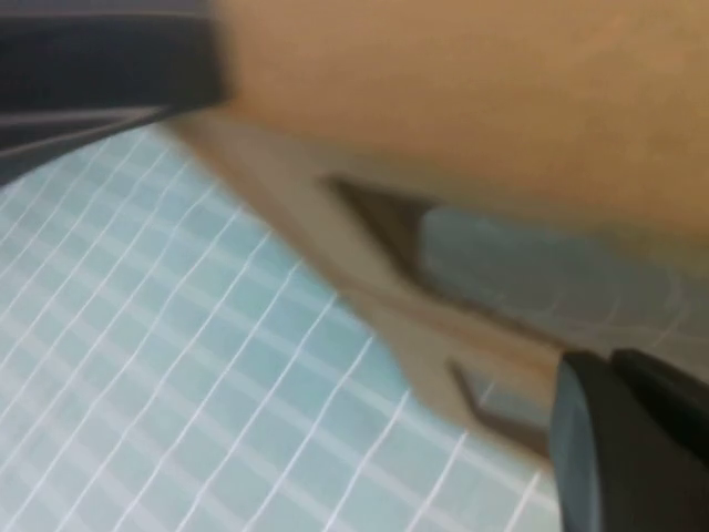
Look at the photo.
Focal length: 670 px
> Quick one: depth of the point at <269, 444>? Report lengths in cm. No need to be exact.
47 centimetres
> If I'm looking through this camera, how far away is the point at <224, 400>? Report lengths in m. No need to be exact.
0.50 metres
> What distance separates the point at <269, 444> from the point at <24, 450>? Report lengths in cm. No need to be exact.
24 centimetres
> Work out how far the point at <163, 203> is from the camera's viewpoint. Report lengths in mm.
656 millimetres
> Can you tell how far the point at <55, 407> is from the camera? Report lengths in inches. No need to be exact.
23 inches
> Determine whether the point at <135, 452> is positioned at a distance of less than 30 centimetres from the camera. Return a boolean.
False
